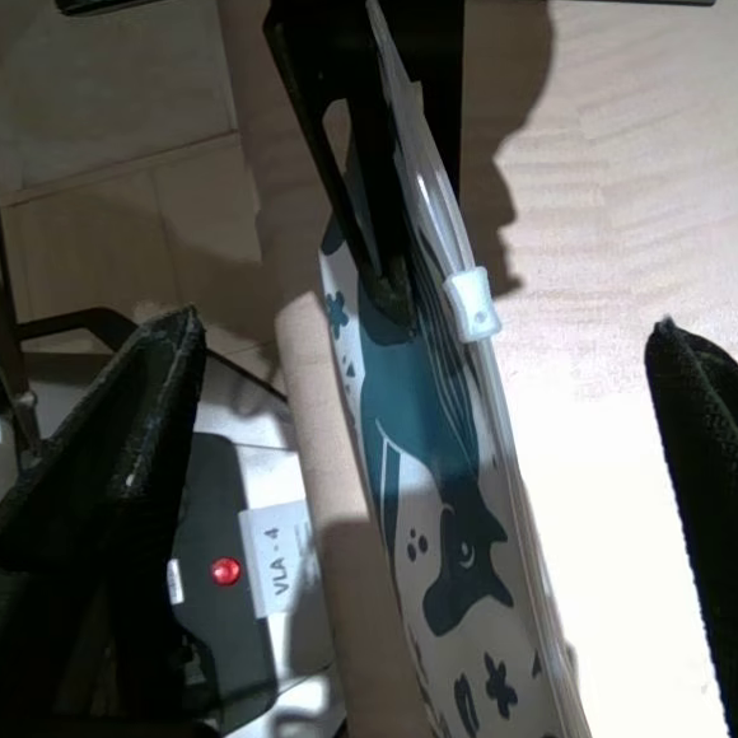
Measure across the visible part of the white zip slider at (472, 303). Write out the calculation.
Real size ≈ 1.3 cm
Opposite edges: (463, 271), (483, 340)
Size in the image = √((483 − 463)² + (340 − 271)²) = 72 px
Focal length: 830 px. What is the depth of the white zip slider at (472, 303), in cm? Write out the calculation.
Depth = focal length × real size ÷ size in the image = 830 × 1.3 ÷ 72 = 15.0 cm
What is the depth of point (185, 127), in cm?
121.5
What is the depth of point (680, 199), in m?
0.31
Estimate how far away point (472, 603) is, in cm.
16.8
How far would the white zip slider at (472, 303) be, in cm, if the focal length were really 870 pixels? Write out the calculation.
Depth = focal length × real size ÷ size in the image = 870 × 1.3 ÷ 72 = 15.7 cm
